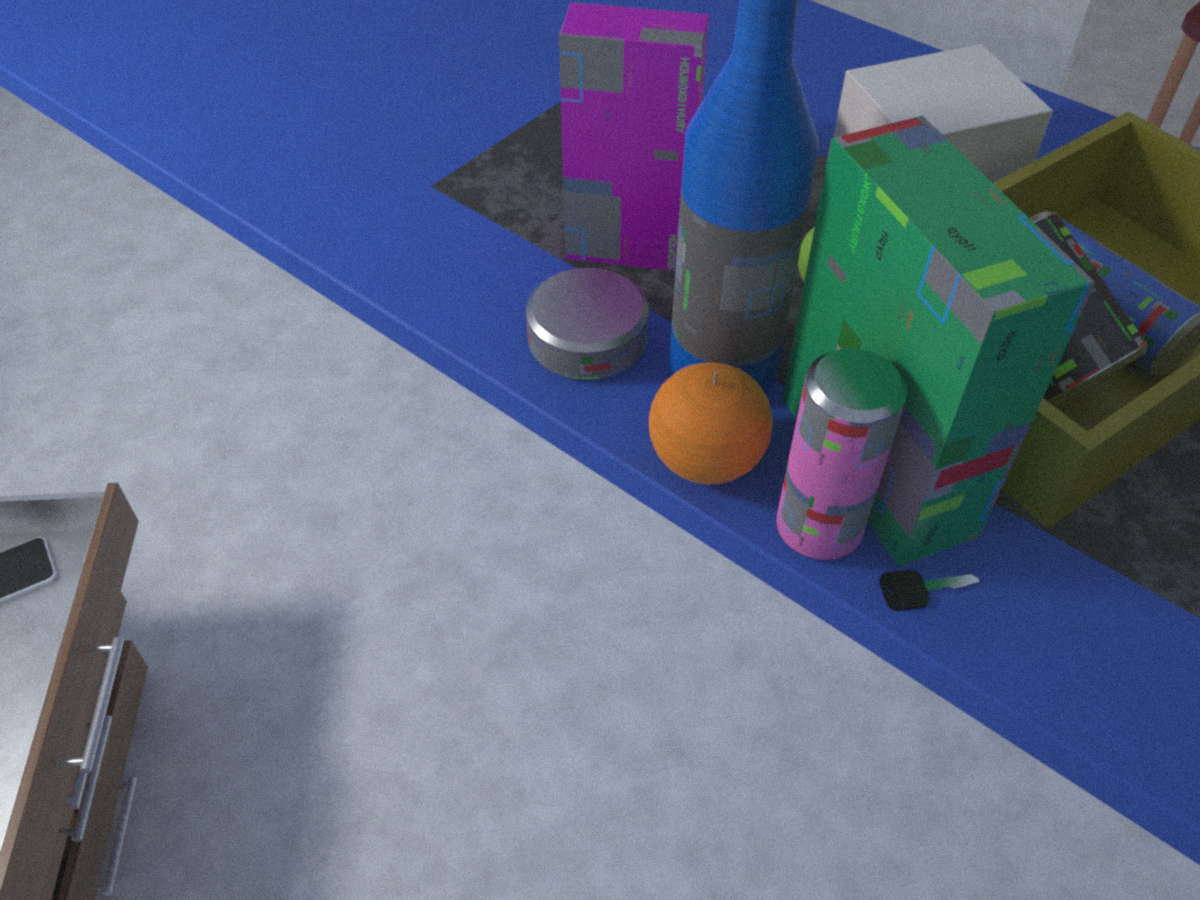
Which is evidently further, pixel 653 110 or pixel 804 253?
pixel 804 253

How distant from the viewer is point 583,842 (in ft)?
4.80

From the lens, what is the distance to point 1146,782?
57.3 cm

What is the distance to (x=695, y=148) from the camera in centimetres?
61.2

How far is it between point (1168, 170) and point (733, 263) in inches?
15.79

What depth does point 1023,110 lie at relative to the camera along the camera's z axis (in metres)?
0.84

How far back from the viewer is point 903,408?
0.60 meters

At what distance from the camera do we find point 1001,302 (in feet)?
1.66

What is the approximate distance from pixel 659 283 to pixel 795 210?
0.21 metres

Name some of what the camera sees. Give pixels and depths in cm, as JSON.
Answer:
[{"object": "box", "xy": [938, 318], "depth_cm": 54.3}]

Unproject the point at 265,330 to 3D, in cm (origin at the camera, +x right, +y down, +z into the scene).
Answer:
(-63.8, -22.8, 209.3)

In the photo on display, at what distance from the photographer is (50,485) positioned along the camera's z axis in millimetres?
1852

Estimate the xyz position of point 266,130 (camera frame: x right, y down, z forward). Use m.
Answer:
(-0.289, -0.277, 0.950)

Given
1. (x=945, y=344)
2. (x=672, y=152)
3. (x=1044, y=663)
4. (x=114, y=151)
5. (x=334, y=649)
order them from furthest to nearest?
1. (x=334, y=649)
2. (x=114, y=151)
3. (x=672, y=152)
4. (x=1044, y=663)
5. (x=945, y=344)

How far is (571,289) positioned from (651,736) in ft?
3.13

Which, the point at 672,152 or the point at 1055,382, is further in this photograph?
the point at 672,152

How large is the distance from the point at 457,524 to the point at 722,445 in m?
1.20

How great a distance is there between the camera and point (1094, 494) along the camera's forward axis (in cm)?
69.3
